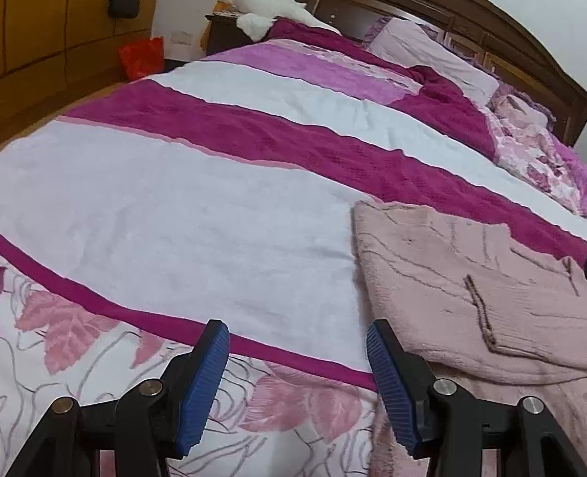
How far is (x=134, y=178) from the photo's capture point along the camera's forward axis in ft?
0.848

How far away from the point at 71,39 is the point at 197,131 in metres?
1.621

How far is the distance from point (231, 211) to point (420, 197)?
23.2 centimetres

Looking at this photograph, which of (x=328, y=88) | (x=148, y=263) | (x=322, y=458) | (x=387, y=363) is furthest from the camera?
(x=328, y=88)

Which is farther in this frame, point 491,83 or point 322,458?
point 491,83

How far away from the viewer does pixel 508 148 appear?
64.3cm

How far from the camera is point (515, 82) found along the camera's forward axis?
1317 mm

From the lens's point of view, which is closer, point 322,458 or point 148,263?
point 322,458

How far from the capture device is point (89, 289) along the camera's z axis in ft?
0.549

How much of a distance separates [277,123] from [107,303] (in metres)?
0.349

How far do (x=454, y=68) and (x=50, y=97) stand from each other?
6.936 feet

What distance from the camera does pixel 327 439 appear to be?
0.448 ft

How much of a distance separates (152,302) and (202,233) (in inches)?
2.79

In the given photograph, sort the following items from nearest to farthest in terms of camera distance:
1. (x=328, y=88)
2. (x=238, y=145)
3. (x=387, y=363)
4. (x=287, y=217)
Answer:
(x=387, y=363) → (x=287, y=217) → (x=238, y=145) → (x=328, y=88)

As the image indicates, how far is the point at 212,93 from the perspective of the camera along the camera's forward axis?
491 mm

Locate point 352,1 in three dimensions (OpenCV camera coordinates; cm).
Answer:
(31.7, -129.7, 134.0)

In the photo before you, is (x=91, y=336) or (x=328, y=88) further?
(x=328, y=88)

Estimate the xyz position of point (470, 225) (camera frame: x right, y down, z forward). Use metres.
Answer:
(0.200, -0.015, 0.317)

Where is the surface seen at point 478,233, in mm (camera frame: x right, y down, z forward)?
(209, -7, 312)

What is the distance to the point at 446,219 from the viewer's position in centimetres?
30.9

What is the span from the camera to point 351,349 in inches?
7.24

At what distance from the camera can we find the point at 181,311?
175 millimetres

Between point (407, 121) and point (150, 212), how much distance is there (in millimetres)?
554
